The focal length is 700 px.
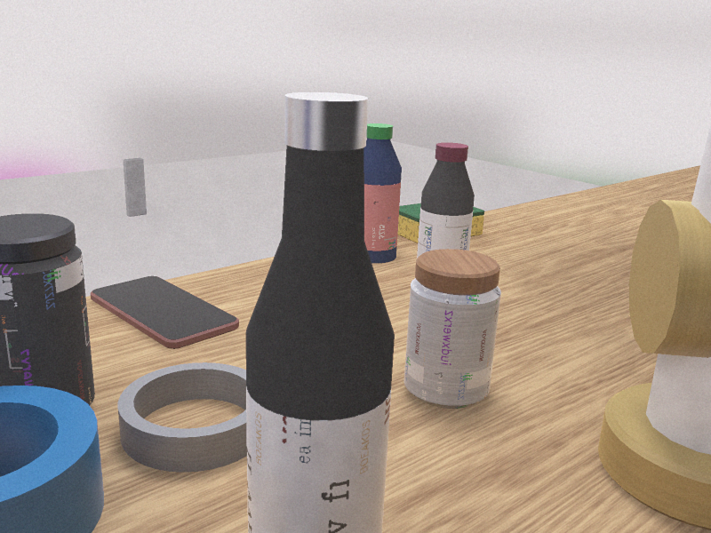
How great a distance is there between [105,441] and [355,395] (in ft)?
0.809

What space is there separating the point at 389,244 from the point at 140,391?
0.391 meters

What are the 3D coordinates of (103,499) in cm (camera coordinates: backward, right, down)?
(-38.4, -13.9, 12.8)

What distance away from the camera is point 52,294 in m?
0.424

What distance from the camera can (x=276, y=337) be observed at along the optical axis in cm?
25.9

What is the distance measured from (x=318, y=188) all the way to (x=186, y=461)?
235 mm

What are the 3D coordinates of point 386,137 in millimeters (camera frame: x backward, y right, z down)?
(-758, 33, -140)

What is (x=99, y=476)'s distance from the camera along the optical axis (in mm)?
373

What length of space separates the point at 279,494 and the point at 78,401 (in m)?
0.174

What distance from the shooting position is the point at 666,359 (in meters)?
0.405

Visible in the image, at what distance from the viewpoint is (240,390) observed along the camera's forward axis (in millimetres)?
483

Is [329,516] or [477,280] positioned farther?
[477,280]

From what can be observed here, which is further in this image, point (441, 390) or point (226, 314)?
point (226, 314)

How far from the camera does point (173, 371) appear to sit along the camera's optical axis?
1.583ft

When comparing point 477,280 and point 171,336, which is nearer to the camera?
point 477,280

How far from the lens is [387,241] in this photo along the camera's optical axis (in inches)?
30.98

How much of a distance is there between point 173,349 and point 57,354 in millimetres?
138

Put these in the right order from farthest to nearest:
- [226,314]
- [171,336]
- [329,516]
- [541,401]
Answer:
1. [226,314]
2. [171,336]
3. [541,401]
4. [329,516]

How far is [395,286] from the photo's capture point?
2.376 feet

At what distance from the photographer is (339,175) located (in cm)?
24.8

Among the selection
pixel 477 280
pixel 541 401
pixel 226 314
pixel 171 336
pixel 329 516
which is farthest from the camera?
pixel 226 314

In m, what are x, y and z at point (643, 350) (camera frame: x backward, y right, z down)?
(-0.401, 0.166, 0.048)

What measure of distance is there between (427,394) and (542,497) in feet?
0.371
